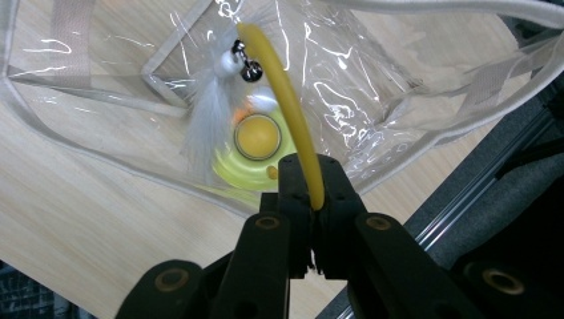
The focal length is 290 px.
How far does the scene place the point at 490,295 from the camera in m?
0.051

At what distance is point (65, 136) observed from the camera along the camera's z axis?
294 millimetres

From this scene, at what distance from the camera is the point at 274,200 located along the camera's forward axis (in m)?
0.094

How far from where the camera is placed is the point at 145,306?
4.9 centimetres

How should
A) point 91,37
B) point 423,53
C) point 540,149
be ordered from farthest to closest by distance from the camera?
point 540,149 > point 423,53 > point 91,37

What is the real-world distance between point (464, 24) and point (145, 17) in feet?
1.221

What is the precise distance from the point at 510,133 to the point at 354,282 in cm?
145.7

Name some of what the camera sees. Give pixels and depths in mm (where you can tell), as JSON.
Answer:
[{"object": "thin yellow rod", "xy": [286, 100], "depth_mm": 70}, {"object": "small bell", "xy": [249, 67]}, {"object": "white feather", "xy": [205, 126]}]

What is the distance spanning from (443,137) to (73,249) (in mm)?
370

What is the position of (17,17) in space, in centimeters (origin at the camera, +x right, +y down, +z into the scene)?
(-24.6, -13.2, 27.0)

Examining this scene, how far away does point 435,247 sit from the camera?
1.208m

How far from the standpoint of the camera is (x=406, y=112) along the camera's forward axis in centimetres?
36.2

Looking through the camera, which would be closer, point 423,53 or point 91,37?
point 91,37

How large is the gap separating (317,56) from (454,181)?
3.600 ft

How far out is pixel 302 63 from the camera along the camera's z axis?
327mm

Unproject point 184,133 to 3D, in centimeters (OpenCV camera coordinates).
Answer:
(-10.6, -2.8, 31.5)

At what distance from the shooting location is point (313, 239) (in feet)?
0.281
